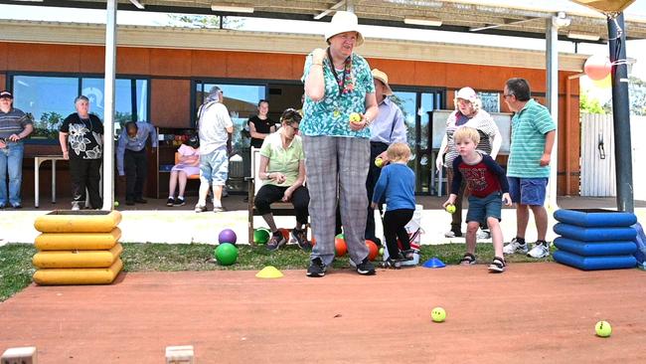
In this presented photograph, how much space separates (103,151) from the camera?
877 centimetres

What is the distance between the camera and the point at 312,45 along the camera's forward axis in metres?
12.0

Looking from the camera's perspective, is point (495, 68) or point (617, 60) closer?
point (617, 60)

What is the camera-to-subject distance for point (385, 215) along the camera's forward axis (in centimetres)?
519

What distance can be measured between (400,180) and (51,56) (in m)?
8.87

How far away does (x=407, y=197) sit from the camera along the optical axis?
5.14 meters

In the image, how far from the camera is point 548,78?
10109 millimetres

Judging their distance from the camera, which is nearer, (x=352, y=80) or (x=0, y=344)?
(x=0, y=344)

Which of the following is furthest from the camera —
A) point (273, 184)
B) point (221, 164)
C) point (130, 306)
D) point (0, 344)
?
point (221, 164)

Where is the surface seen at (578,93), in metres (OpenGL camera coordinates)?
(5.86, 2.01, -14.00)

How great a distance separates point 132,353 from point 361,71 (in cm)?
290

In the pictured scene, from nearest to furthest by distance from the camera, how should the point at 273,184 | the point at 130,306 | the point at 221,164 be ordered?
the point at 130,306 → the point at 273,184 → the point at 221,164

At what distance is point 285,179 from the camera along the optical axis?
5.97m

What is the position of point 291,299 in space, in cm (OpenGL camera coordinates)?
(-20, -77, -399)

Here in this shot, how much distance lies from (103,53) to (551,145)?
8.95 m

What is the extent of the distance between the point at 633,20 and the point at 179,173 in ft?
28.0

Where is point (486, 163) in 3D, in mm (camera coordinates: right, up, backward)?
(1397, 157, -5227)

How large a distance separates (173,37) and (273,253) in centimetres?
714

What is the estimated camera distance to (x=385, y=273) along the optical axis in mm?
4996

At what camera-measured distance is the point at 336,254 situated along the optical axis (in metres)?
5.75

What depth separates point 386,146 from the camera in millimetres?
5883

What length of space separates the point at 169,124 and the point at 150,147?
2.10 feet

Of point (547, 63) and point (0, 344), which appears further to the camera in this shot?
point (547, 63)
